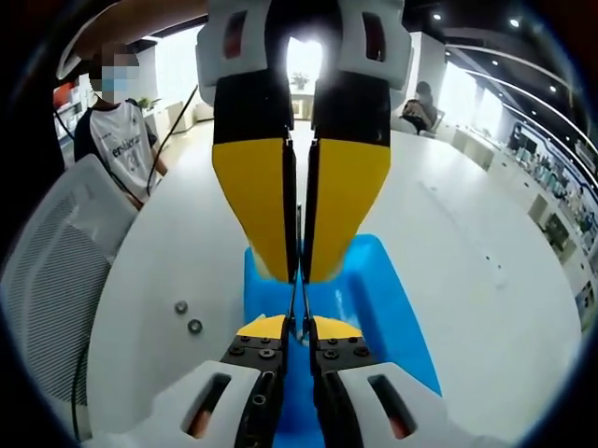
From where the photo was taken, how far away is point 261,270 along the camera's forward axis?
0.215 ft

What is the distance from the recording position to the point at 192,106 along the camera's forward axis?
10.511ft

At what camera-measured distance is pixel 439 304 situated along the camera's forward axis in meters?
0.175

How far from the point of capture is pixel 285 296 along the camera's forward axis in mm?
183

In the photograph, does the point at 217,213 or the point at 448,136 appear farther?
the point at 448,136

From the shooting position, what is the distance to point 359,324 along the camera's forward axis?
0.164 meters

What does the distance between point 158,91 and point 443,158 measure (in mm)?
4901

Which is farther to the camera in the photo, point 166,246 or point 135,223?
point 135,223

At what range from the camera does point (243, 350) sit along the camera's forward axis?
0.066 metres

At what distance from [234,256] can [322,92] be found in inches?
8.08

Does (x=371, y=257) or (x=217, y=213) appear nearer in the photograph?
(x=371, y=257)

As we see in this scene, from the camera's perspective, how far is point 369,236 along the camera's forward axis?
0.583 ft

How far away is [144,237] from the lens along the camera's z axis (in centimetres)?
22.8

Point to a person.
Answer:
[113, 130]

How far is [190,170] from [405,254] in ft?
1.453

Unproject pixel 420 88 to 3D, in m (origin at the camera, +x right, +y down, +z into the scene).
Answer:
(1.362, -1.612, 1.534)

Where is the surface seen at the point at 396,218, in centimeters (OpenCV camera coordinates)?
(14.8, -1.4, 28.2)

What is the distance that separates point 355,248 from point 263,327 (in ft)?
0.395
